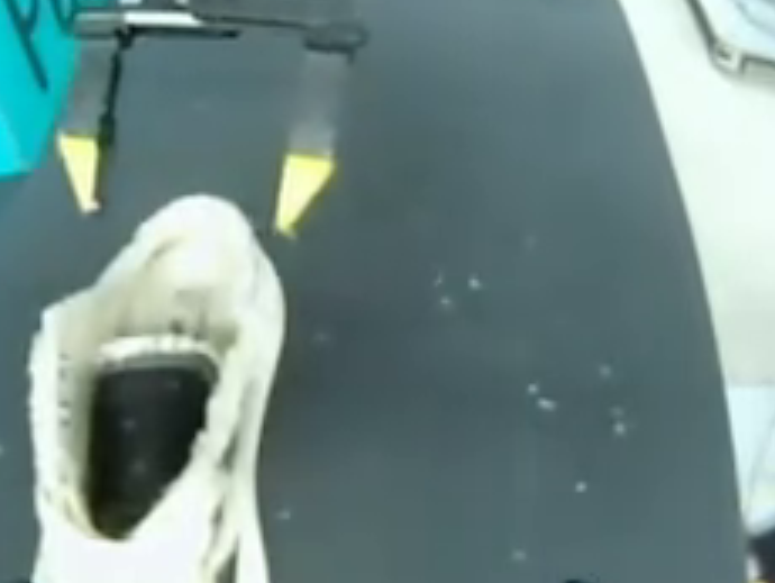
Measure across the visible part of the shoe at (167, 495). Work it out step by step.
Real span ~ 7.9 cm
Opposite edges: (38, 489), (254, 499)
Apparent span = sqrt((254 - 38)**2 + (499 - 489)**2) = 216 px
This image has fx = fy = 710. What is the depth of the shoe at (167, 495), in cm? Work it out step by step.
Distance = focal length * real span / apparent span = 710 * 7.9 / 216 = 26.0 cm
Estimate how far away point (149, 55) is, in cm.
49.0
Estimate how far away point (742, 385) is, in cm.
107.1
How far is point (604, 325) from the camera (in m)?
0.35
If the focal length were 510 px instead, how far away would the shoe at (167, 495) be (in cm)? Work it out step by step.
Distance = focal length * real span / apparent span = 510 * 7.9 / 216 = 18.7 cm
